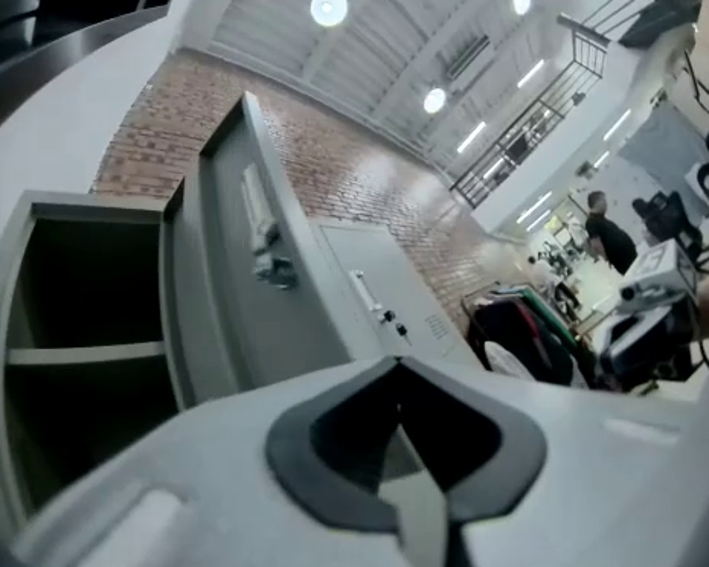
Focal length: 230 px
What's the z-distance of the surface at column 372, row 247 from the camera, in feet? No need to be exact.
Around 2 ft.
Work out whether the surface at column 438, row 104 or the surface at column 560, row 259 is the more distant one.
The surface at column 560, row 259 is deeper.
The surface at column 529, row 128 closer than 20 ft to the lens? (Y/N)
Y.
